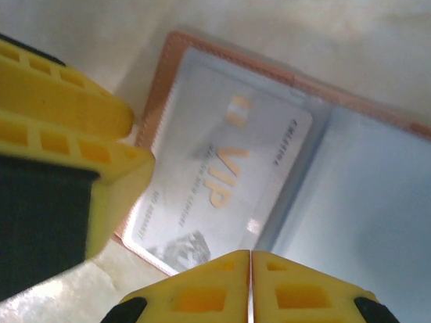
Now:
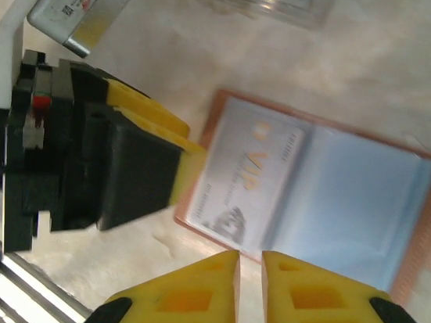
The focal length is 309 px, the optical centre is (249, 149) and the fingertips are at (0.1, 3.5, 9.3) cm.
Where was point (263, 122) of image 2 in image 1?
[244, 96]
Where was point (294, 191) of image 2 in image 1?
[289, 213]
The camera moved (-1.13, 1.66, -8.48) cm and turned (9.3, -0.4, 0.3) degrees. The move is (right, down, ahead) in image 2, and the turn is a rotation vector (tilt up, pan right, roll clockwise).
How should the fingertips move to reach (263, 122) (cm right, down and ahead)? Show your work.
Match in image 1: (244, 96)
Lens distortion: small
With the camera's turn undone = (244, 96) rotated by (-9.3, 0.4, -0.3) degrees = (246, 147)
Disparity in y = 147 - 122 = 25 px
Pixels from centre = 147 - 149 = -2 px
Depth = (focal length · move down - pixels from centre · move ahead) / disparity = (309 · 1.66 - (-2) · (-8.48)) / 25 = (512.94 - 16.96) / 25 = 495.98 / 25 = 19.8 cm
Right of the camera = (x - centre x) · depth / focal length = (263 - 249) · 19.8 / 309 = 0.9 cm
Down from the camera = (y - centre y) · depth / focal length = (122 - 149) · 19.8 / 309 = -1.7 cm
Offset = (right, down, depth) - fingertips = (0.9, -1.7, 19.8) - (0.1, 3.5, 9.3) = (0.8, -5.2, 10.5) cm
Is that point where the fingertips would close? no
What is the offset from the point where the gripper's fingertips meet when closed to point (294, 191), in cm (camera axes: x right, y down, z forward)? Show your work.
Match in image 1: (289, 213)
Lens distortion: small
With the camera's turn undone = (289, 213) rotated by (-9.3, 0.4, -0.3) degrees = (294, 267)
Disparity in y = 267 - 191 = 76 px
Pixels from centre = 267 - 149 = 118 px
Depth = (focal length · move down - pixels from centre · move ahead) / disparity = (309 · 1.66 - 118 · (-8.48)) / 76 = (512.94 - (-1000.64)) / 76 = 1513.58 / 76 = 19.9 cm
Right of the camera = (x - centre x) · depth / focal length = (294 - 249) · 19.9 / 309 = 2.9 cm
Down from the camera = (y - centre y) · depth / focal length = (191 - 149) · 19.9 / 309 = 2.7 cm
Offset = (right, down, depth) - fingertips = (2.9, 2.7, 19.9) - (0.1, 3.5, 9.3) = (2.8, -0.8, 10.6) cm
Is that point where the fingertips would close? no
